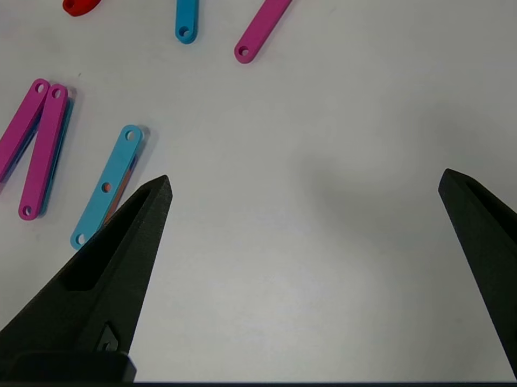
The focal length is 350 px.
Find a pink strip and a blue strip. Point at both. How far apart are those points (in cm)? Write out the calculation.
Pink strip: pixel (57, 97), depth ≈ 32.9 cm
Blue strip: pixel (121, 159), depth ≈ 30.4 cm
Gap across the image ≈ 9.6 cm
Depth gap = 32.9 - 30.4 = 2.5 cm
Total distance = √(gap across the image² + depth gap²) = √(9.6² + 2.5²) = 9.9 cm
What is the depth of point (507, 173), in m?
0.258
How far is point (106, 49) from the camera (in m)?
0.334
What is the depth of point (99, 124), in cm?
32.5
